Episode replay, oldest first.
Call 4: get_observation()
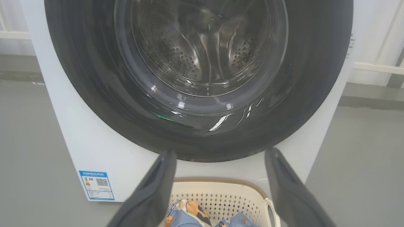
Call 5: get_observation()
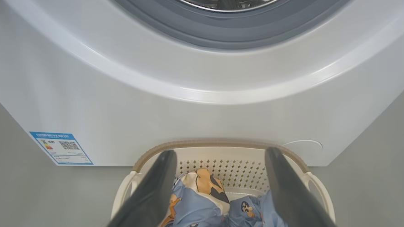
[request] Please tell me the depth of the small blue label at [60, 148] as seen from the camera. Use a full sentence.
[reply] In camera coordinates, the small blue label at [60, 148] has a depth of 41 cm.
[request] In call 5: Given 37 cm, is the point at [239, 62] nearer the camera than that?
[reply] yes
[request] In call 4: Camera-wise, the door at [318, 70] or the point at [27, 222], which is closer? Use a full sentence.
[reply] In the comparison between the door at [318, 70] and the point at [27, 222], the closer to the camera is the door at [318, 70].
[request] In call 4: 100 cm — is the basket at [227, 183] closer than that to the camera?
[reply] yes
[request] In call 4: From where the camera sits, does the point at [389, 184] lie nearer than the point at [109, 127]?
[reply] no
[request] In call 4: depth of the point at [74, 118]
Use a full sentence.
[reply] From the lens, the point at [74, 118] is about 49 cm away.
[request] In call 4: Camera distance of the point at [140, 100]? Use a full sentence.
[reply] The z-distance from the camera to the point at [140, 100] is 45 cm.
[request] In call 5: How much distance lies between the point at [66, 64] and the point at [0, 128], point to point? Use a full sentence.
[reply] distance from the point at [66, 64] to the point at [0, 128] is roughly 40 cm
